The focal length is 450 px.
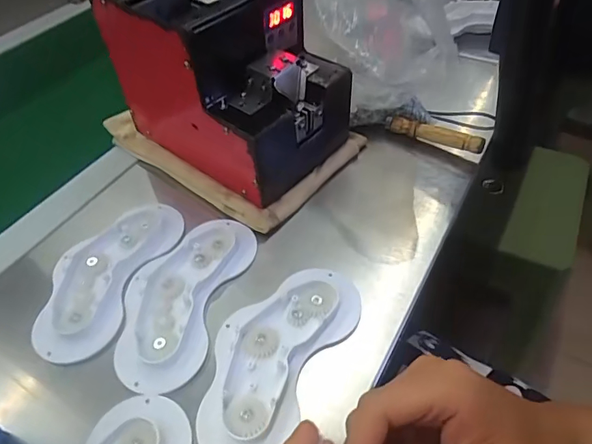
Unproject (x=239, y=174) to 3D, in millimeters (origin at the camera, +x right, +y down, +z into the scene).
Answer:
(-51, -43, 407)

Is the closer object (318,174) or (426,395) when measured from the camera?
(426,395)

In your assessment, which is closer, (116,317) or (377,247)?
(116,317)

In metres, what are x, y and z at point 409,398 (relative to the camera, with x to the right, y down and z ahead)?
(0.055, 0.086, 0.220)

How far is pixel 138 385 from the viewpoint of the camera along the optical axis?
29.7 centimetres

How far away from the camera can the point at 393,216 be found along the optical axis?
53.5 cm

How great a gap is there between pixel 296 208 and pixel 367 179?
14.8 cm

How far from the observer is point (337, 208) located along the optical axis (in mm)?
544

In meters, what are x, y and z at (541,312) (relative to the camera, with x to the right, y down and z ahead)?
(0.506, 0.187, 0.936)

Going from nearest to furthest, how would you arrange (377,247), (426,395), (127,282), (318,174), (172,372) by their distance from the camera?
(426,395), (172,372), (127,282), (318,174), (377,247)

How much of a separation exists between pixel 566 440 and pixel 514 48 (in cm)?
91.8

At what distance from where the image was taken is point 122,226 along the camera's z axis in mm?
388

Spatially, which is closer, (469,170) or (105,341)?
(105,341)

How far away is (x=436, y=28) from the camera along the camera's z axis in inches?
20.50

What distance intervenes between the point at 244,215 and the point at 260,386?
14.9 centimetres

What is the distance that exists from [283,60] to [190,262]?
0.181 metres

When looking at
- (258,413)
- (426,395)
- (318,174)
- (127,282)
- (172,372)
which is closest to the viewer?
(426,395)

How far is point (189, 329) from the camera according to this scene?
32.2 cm

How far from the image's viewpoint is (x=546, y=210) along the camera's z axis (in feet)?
2.682

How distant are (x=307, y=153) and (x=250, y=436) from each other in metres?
0.235

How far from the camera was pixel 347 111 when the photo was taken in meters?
0.425

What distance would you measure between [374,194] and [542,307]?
2.016ft

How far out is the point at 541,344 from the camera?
3.121 feet
